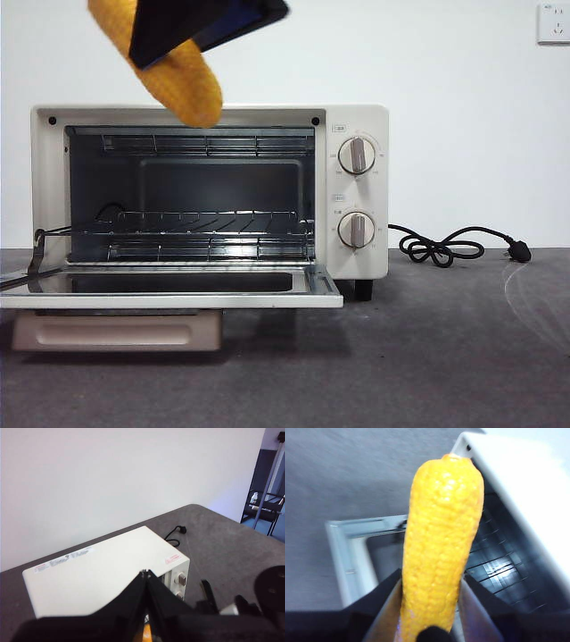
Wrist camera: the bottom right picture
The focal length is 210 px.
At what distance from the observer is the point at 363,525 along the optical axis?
0.33 m

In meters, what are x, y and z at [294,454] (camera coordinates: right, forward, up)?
(-0.261, 0.408, 0.159)

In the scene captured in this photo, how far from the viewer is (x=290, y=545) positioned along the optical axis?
30.9cm

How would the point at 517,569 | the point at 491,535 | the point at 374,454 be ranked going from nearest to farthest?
the point at 517,569 → the point at 491,535 → the point at 374,454

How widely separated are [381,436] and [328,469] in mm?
206

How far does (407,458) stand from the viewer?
1.788 ft

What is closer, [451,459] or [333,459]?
[451,459]

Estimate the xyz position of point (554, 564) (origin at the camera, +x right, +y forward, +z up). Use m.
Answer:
(0.125, 0.202, -0.029)

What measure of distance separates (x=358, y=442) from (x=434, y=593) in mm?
503

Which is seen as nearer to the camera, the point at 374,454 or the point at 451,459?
the point at 451,459

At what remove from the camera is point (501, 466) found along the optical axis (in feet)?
0.85

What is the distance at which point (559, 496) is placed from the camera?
276 millimetres

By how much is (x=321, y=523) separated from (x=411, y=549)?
29.9 centimetres

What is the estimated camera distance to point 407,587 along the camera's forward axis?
0.11m

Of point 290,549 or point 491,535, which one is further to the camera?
point 491,535

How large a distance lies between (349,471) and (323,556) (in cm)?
20.3

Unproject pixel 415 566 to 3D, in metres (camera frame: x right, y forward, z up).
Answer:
(-0.006, 0.103, -0.016)

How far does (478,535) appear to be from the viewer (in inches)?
16.06

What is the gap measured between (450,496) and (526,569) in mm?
336

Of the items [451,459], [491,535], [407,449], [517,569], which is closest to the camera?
[451,459]

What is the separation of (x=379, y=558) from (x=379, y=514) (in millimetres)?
96

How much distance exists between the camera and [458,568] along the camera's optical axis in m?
0.10

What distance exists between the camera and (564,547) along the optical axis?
0.21 metres
